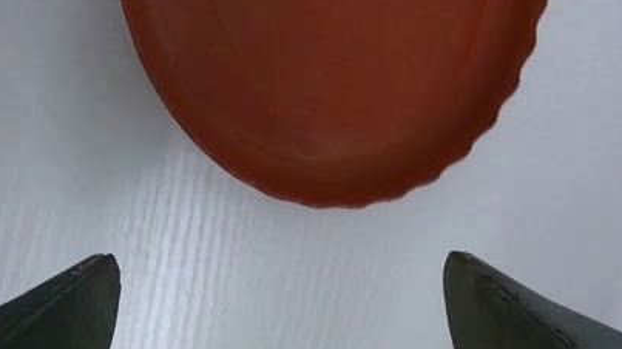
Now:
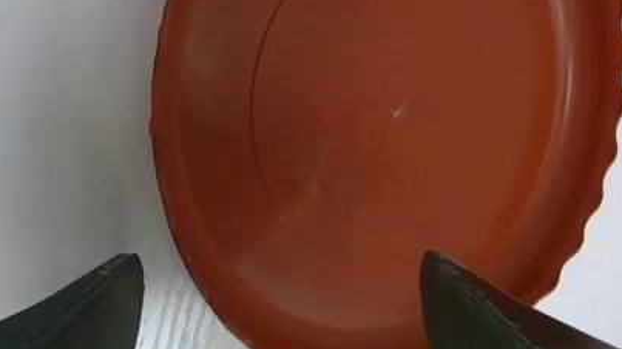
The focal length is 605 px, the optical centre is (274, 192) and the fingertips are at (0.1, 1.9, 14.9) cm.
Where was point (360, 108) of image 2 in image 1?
out of view
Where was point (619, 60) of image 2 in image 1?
out of view
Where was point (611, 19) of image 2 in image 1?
out of view
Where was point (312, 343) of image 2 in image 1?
[308, 174]
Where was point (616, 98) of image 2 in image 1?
out of view
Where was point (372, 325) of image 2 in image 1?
[359, 154]
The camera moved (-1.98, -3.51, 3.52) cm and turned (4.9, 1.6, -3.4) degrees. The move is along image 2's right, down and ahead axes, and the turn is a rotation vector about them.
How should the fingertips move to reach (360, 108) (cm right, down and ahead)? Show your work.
Same point in image 1: out of view, so can't triangulate
Depth ≈ 17.9 cm
Right of the camera = (x - centre x) * depth / focal length = (360 - 274) * 17.9 / 605 = 2.5 cm
Down from the camera = (y - centre y) * depth / focal length = (108 - 192) * 17.9 / 605 = -2.5 cm
From the fingertips = (right, down, depth) - fingertips = (2.5, -2.5, 17.9) - (0.1, 1.9, 14.9) = (2.4, -4.4, 3.0) cm
Between the fingers? no
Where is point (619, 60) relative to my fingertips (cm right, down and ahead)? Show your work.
Same point in image 1: out of view, so can't triangulate
Depth ≈ 20.8 cm
Right of the camera ≈ 12.0 cm
Down from the camera ≈ -4.6 cm
From the fingertips = (right, down, depth) - fingertips = (12.0, -4.6, 20.8) - (0.1, 1.9, 14.9) = (11.9, -6.5, 5.9) cm
Between the fingers? no
